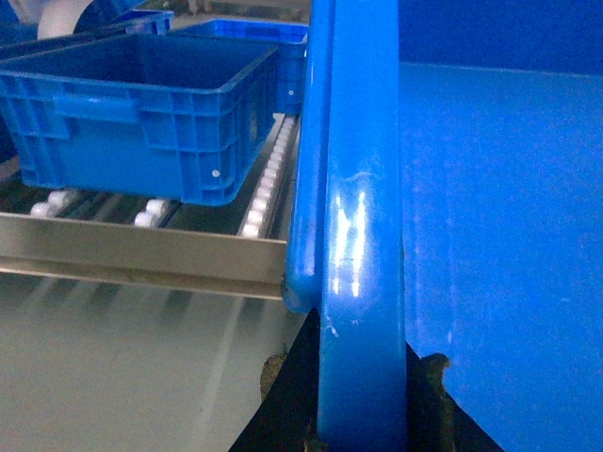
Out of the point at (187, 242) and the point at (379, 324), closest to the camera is the point at (379, 324).
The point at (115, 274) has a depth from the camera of 50.7 cm.
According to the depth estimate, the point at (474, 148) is 25.7 cm from the camera.
